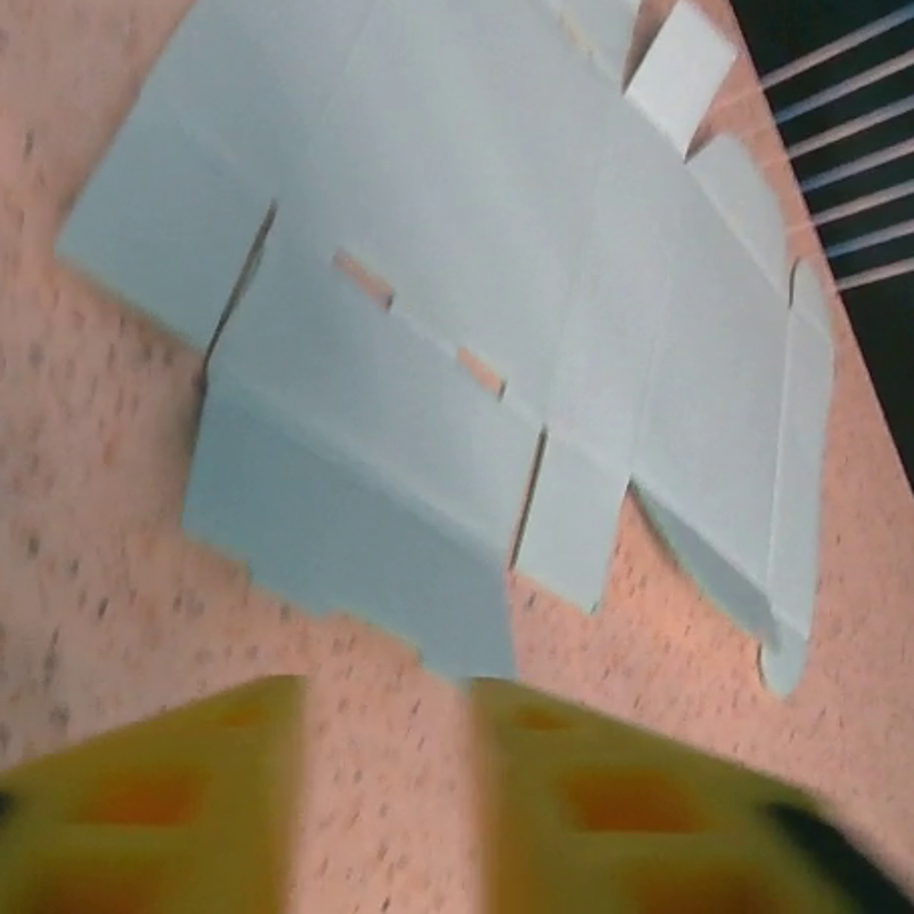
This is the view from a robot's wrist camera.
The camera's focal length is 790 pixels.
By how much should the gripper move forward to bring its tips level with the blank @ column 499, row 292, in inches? Along the tool axis, the blank @ column 499, row 292 sits beyond the tool tip by 6.0 inches.
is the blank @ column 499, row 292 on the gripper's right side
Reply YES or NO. YES
